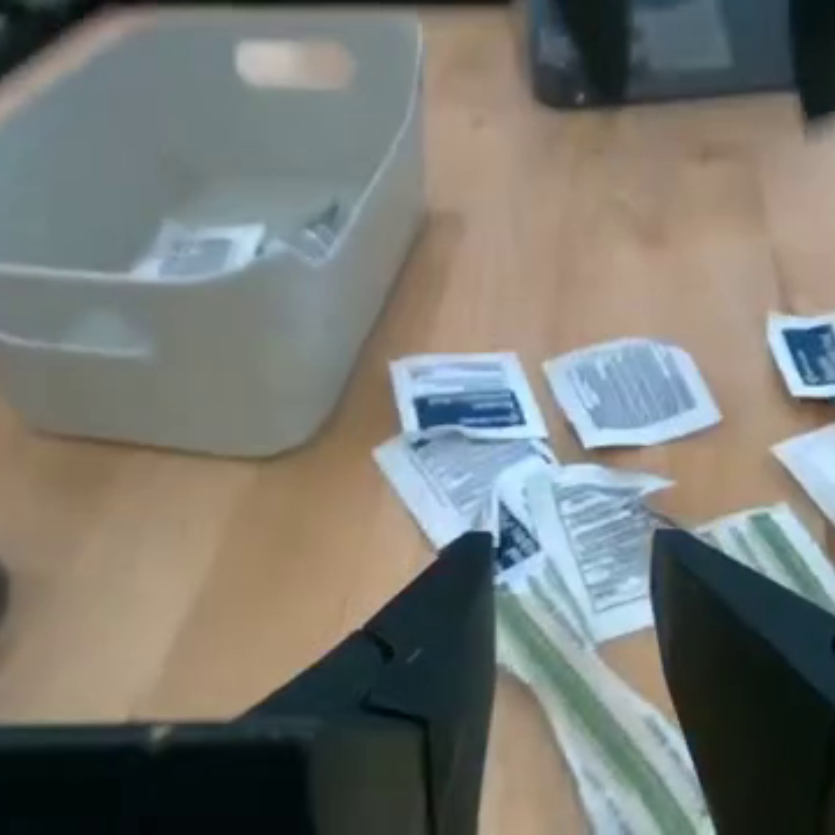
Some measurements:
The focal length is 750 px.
Measured across, the white packet at pixel 627,386 comes to 5.2 cm.
Of the two, the light grey bin and the white packet at pixel 627,386, the farther is the white packet.
The direct distance between the white packet at pixel 627,386 and the light grey bin at pixel 200,362 works out to 14.4 cm.
